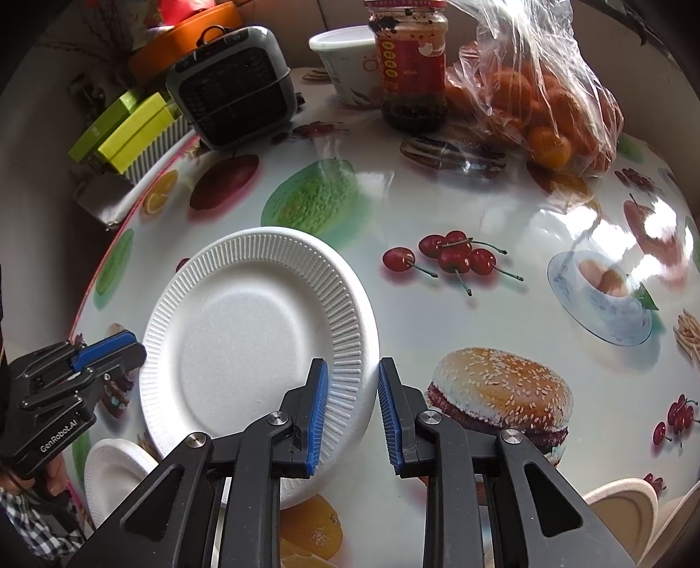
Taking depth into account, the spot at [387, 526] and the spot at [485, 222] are 193 millimetres apart.
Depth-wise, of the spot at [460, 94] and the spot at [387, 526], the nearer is the spot at [387, 526].
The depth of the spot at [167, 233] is 225 millimetres.
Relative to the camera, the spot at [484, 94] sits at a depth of 167 millimetres.
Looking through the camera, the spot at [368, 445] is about 122 millimetres away.
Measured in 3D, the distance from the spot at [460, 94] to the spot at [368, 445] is 287 millimetres.
